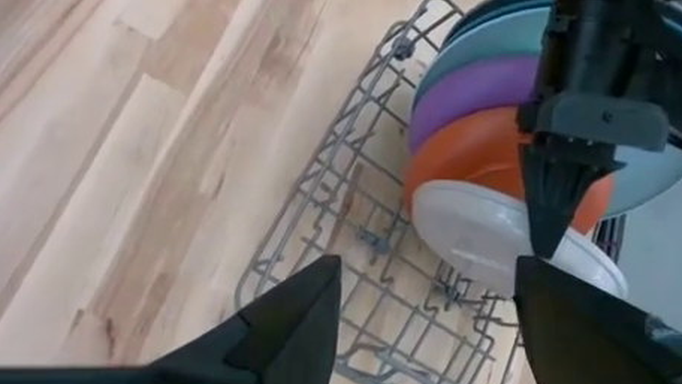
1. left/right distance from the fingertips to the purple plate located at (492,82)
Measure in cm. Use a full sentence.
Measured sideways from the fingers, the position of the purple plate located at (492,82) is 7.3 cm to the right.
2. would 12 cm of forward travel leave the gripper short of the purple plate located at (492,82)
Yes.
